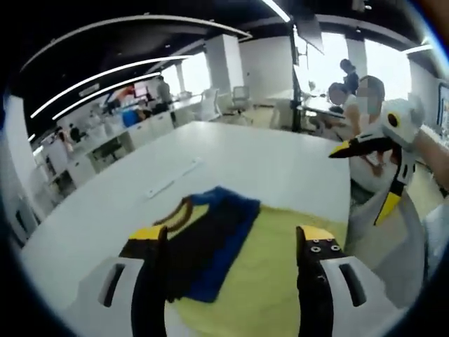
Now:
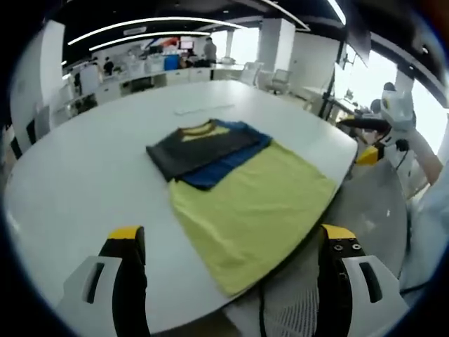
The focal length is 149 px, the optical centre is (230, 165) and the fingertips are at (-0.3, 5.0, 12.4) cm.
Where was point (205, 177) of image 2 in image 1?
[205, 288]
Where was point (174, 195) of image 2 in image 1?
[183, 313]
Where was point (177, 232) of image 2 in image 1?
out of view
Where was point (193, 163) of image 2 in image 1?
[187, 273]
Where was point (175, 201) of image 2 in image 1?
[187, 319]
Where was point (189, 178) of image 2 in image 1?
[191, 292]
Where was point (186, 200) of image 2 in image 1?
[196, 315]
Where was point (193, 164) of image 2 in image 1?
[188, 273]
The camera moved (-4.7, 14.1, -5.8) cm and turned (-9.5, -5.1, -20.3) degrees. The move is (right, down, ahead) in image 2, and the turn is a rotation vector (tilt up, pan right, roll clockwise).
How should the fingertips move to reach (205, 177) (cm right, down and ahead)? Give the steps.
Same point in image 1: (205, 288)
Lens distortion: too large to triangulate
Depth ≈ 30.6 cm
Right of the camera ≈ -5.2 cm
Down from the camera ≈ 2.6 cm
Offset = (right, down, depth) − fingertips = (-5.2, 2.6, 30.6) − (-0.3, 5.0, 12.4) = (-4.9, -2.4, 18.2) cm
If I closed now, would that point be between the fingertips? no
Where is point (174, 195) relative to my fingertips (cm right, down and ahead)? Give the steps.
Same point in image 1: (183, 313)
Lens distortion: too large to triangulate
Depth ≈ 26.0 cm
Right of the camera ≈ -10.4 cm
Down from the camera ≈ 5.6 cm
Offset = (right, down, depth) − fingertips = (-10.4, 5.6, 26.0) − (-0.3, 5.0, 12.4) = (-10.1, 0.6, 13.6) cm
If I closed now, would that point be between the fingertips? no
